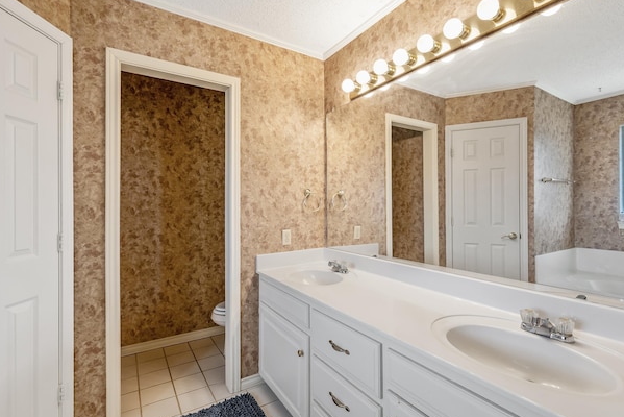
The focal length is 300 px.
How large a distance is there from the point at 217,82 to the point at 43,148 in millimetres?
994

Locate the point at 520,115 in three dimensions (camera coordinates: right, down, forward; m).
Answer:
(0.90, -0.40, 1.28)

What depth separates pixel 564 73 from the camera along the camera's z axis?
114 cm

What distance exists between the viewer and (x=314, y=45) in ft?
7.36

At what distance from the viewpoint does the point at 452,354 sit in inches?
33.5

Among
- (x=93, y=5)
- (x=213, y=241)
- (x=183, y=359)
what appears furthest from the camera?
(x=213, y=241)

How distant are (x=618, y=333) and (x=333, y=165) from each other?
176 centimetres

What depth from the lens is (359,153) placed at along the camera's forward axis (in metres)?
2.14

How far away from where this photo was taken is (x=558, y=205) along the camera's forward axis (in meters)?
1.17

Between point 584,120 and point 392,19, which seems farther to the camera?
point 392,19

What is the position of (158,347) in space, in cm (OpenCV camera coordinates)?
(-137, 125, 269)

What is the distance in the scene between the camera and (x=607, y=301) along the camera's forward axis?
101cm

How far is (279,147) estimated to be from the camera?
218cm

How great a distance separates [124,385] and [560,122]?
295 cm

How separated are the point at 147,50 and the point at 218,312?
6.14 feet

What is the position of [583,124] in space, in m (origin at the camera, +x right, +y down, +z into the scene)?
(1.02, -0.31, 1.10)

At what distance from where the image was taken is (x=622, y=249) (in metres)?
1.02

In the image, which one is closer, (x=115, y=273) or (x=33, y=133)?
(x=33, y=133)

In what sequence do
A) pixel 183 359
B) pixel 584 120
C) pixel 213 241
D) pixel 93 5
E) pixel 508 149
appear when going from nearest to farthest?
pixel 584 120
pixel 508 149
pixel 93 5
pixel 183 359
pixel 213 241

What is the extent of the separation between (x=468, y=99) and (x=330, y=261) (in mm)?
1327

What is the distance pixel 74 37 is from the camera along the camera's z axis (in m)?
1.59

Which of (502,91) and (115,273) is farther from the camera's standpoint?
(115,273)

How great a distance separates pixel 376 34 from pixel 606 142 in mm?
1414
